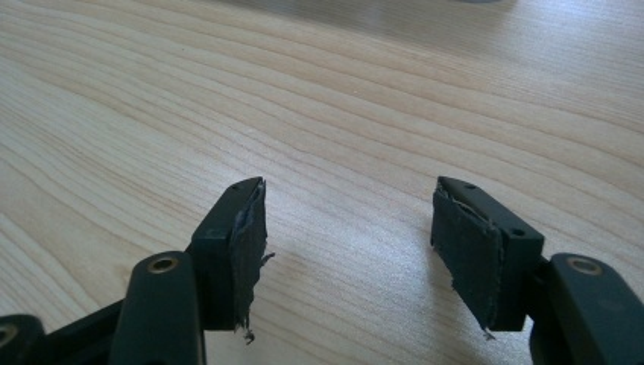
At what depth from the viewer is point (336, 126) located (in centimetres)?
14.1

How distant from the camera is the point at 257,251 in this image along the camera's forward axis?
0.085 meters

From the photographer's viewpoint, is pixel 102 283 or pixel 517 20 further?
pixel 517 20

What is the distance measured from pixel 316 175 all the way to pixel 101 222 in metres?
0.092

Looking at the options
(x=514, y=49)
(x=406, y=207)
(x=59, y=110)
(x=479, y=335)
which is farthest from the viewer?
(x=59, y=110)

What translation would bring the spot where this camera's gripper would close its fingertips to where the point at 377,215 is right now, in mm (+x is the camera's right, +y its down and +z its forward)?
(12, 5, 8)

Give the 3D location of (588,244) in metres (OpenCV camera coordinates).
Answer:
(0.085, 0.020, 0.105)

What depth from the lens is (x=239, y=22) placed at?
0.186 meters

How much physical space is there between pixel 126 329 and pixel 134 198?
103mm

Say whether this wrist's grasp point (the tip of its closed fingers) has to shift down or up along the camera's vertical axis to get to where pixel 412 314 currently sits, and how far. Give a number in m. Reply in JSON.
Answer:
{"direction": "down", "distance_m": 0.035}

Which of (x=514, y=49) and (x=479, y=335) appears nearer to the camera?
(x=479, y=335)

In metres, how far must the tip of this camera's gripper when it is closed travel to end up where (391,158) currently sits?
0.030

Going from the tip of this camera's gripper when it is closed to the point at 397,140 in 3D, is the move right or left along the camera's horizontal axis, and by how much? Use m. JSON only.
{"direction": "right", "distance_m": 0.022}

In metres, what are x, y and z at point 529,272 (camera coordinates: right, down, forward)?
(0.043, 0.019, 0.067)

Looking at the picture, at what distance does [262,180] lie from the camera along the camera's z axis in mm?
96

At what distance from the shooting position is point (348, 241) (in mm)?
117

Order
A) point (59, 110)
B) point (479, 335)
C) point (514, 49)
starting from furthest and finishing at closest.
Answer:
point (59, 110) → point (514, 49) → point (479, 335)

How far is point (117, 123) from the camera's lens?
0.534 feet

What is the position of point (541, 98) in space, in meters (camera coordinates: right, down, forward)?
(0.089, -0.034, 0.133)

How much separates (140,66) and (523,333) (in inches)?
8.21

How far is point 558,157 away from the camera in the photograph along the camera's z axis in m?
0.120

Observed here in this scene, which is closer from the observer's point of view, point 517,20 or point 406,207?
point 406,207

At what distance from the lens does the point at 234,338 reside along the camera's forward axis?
0.351ft

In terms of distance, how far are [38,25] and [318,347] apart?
26.9 centimetres

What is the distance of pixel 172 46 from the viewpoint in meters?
0.185

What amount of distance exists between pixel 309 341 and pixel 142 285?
61 millimetres

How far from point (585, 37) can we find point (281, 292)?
0.549 ft
